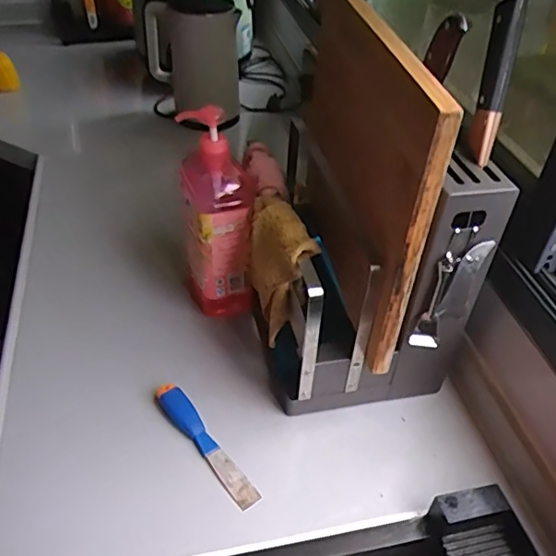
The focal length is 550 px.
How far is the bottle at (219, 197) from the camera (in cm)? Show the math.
Endpoints: (208, 104), (228, 316)
Physical span ≈ 28.0 cm
Apparent span = √((228 − 208)² + (316 − 104)²) = 213 px
Depth = focal length × physical span ÷ apparent span = 550 × 28.0 ÷ 213 = 72.3 cm
